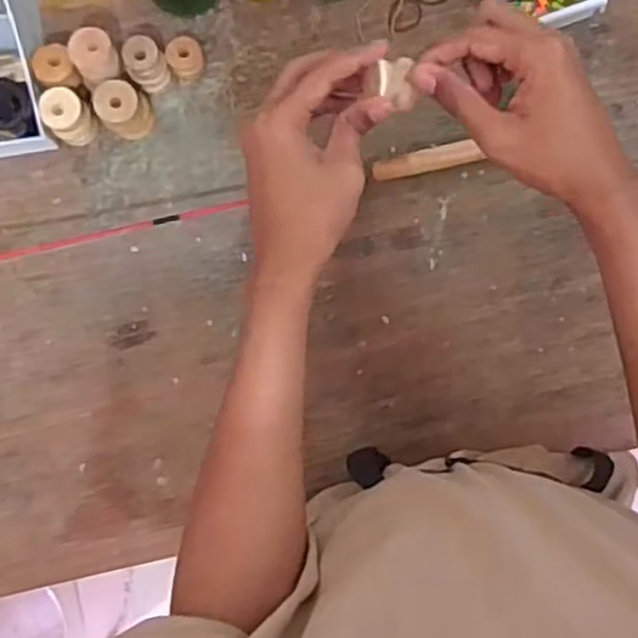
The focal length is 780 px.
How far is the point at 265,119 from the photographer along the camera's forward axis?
0.43 meters

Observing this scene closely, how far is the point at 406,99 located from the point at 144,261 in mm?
293

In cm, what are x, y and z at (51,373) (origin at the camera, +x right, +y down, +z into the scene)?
(-21.5, 4.6, 66.0)

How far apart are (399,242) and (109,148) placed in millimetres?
254

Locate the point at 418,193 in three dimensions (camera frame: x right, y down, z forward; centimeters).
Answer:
(8.7, -10.5, 65.6)

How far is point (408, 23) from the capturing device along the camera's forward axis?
2.185 ft

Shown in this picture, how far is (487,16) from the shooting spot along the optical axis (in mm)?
425

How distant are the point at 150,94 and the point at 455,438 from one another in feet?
1.25

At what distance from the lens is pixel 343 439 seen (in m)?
0.64

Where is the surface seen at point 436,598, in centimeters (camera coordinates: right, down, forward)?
(5.0, 11.6, 31.9)

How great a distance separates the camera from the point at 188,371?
65.6 cm

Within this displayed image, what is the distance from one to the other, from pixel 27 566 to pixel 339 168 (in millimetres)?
426

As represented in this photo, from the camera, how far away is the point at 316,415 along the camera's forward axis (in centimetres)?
64.7

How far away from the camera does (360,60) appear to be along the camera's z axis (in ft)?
1.45

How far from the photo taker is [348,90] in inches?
19.10

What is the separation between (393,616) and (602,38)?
54.1 centimetres

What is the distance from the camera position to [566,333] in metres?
0.64

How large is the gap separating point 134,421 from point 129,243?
146 mm
